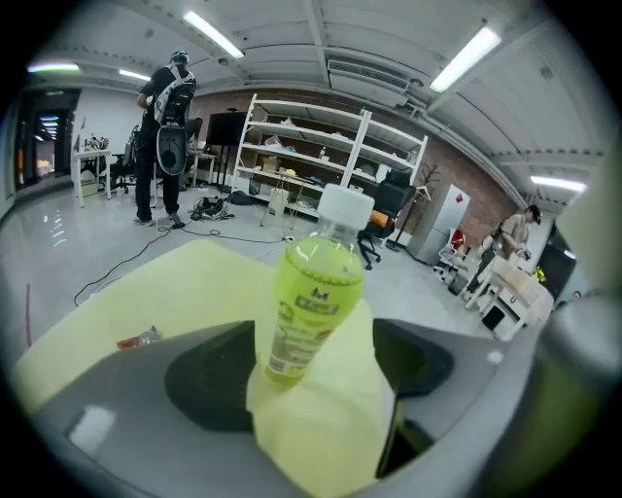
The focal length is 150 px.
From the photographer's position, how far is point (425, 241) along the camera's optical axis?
228.1 cm

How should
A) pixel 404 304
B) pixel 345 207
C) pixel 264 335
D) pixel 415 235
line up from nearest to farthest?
pixel 345 207 < pixel 264 335 < pixel 404 304 < pixel 415 235

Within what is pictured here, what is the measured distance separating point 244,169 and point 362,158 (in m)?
2.141

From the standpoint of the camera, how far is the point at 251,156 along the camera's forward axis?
2.684 m

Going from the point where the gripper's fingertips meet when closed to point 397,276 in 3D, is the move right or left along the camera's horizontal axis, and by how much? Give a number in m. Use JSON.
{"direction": "right", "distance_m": 0.938}

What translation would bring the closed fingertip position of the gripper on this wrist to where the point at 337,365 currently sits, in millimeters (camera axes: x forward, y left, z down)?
(72, -24, 120)

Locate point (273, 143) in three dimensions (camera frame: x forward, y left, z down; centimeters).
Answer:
(212.6, 72.6, -179.4)

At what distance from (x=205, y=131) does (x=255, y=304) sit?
4681 mm

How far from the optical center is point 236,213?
5.904 feet

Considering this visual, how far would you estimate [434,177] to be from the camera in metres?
2.274

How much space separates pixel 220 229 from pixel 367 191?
8.057ft

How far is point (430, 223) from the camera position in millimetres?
2266

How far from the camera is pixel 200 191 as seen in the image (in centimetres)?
231.1

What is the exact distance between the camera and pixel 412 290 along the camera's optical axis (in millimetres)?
1391

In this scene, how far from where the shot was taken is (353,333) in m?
0.244

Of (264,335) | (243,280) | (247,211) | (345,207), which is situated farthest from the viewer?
(247,211)

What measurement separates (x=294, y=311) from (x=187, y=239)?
1375mm

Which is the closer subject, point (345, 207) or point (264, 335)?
point (345, 207)

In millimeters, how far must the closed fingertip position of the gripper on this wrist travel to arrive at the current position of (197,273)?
279

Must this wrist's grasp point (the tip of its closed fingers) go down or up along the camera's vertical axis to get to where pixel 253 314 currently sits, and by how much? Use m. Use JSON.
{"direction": "down", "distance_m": 0.055}

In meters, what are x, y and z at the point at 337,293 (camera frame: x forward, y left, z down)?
(0.075, -0.011, 0.024)

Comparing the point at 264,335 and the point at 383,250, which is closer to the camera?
the point at 264,335

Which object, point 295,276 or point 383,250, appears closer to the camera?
point 295,276

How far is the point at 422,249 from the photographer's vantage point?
2.333 meters

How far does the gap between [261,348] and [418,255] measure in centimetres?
296.0

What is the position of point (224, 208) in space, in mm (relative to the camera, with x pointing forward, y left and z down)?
(1591, 1131, -493)

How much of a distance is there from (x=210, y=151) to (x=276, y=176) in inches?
88.34
